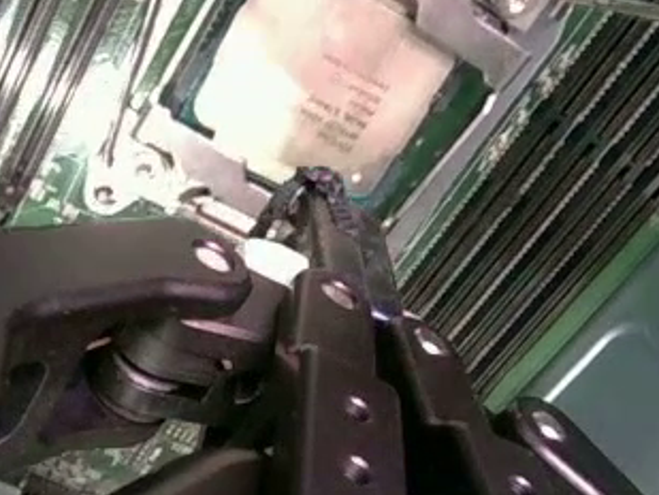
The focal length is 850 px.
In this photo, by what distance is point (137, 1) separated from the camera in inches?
6.74

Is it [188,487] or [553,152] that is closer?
[188,487]

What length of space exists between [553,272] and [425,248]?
32mm

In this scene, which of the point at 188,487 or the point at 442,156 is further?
the point at 442,156

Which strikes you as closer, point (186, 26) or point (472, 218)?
point (186, 26)

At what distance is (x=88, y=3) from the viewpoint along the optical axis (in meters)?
0.170

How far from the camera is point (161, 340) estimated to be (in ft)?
0.367

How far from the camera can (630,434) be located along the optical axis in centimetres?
19.2

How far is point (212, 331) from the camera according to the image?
11.5 centimetres

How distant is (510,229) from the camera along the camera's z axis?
0.665ft

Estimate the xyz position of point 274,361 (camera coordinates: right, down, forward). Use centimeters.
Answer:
(-0.7, 1.5, 11.0)

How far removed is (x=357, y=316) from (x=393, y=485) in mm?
39

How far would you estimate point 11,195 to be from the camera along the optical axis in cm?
18.6

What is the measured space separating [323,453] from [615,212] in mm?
139

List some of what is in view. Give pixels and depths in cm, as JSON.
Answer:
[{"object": "cpu", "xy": [331, 80], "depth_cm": 17.6}]

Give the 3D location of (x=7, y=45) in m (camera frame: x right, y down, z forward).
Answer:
(-0.066, -0.042, 0.172)

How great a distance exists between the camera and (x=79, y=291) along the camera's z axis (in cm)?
9.4
